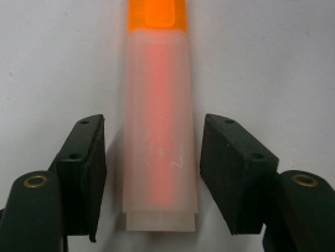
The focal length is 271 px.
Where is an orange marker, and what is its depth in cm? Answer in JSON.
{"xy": [158, 124], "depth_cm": 9.5}
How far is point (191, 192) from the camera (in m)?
0.09
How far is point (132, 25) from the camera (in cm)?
10.9
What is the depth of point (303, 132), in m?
0.11
